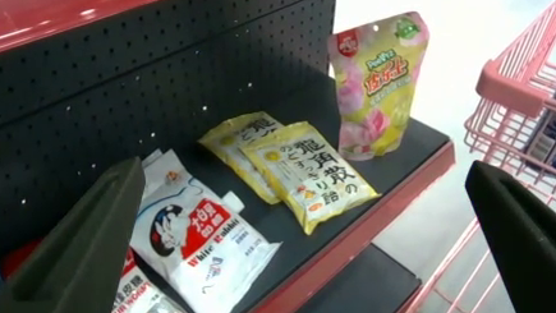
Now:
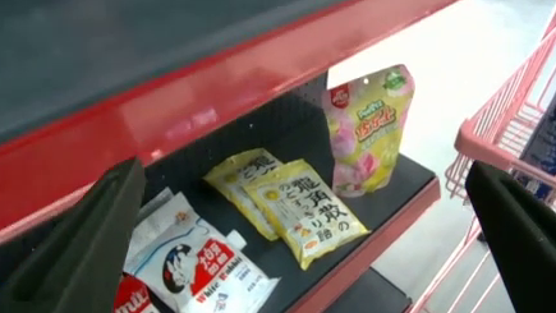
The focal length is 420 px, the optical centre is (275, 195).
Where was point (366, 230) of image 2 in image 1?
[376, 193]
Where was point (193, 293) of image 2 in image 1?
[184, 256]
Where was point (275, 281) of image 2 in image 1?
[276, 246]
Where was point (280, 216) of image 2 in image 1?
[282, 177]
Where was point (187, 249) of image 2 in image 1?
[178, 210]
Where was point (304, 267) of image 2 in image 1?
[308, 231]
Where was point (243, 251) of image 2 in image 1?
[240, 213]
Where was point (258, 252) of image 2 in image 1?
[257, 215]
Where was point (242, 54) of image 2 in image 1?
out of view
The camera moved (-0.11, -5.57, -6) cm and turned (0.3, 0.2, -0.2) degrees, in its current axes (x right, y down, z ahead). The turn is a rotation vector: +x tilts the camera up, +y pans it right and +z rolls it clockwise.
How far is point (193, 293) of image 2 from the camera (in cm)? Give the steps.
Match in image 1: (184, 256)
Lens distortion: small
Without the rotation = (184, 256) rotated by (-0.3, -0.2, 0.2) degrees = (182, 258)
Parallax in y = 258 - 293 = -35 px
Pixels from centre = 258 - 195 = 63 px
Depth = (focal length × move down - pixels from centre × move ahead) / parallax = (420 × (-5.57) - 63 × (-6)) / (-35) = (-2339.4 - (-378)) / (-35) = -1961.4 / (-35) = 56.0 cm
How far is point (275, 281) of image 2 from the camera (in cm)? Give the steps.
Match in image 1: (276, 246)
Lens distortion: small
Without the rotation = (276, 246) rotated by (-0.3, -0.2, 0.2) degrees = (274, 248)
Parallax in y = 248 - 281 = -33 px
Pixels from centre = 248 - 195 = 53 px
Depth = (focal length × move down - pixels from centre × move ahead) / parallax = (420 × (-5.57) - 53 × (-6)) / (-33) = (-2339.4 - (-318)) / (-33) = -2021.4 / (-33) = 61.3 cm
